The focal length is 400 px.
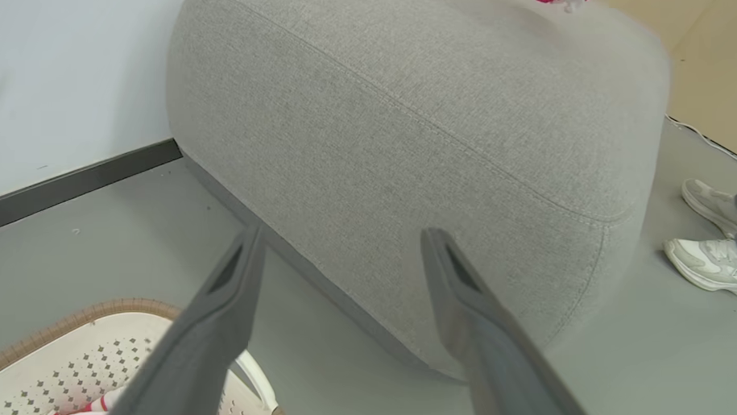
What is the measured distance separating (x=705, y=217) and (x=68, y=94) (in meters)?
1.435

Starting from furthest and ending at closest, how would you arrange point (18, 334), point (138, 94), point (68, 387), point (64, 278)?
point (138, 94), point (64, 278), point (18, 334), point (68, 387)

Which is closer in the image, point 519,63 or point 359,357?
point 519,63

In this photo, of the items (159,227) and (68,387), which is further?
(159,227)

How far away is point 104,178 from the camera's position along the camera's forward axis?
549 mm

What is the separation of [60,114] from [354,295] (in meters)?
0.413

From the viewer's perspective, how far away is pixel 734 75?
141.6 centimetres

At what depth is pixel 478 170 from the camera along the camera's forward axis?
30.4 cm

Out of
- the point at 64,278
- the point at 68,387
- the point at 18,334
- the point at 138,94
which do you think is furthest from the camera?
the point at 138,94

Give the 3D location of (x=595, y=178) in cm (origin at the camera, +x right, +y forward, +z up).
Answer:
(17.4, 30.6, 2.2)

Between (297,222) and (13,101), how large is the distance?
0.341m

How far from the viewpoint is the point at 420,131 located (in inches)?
12.48

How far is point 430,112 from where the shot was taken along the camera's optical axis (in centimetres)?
31.8

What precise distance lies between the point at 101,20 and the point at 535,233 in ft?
1.626

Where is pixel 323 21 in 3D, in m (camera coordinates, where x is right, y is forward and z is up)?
(-0.042, 0.357, 0.175)

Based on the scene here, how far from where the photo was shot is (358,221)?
0.362 m

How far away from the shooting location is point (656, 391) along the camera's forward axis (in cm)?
62.0

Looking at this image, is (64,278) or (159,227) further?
(159,227)

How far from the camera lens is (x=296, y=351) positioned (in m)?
0.486

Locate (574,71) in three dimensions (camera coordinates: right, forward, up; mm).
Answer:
(218, 413, 144)

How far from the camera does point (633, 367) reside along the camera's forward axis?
25.20 inches

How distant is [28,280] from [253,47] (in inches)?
14.72

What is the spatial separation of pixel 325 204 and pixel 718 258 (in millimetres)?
886
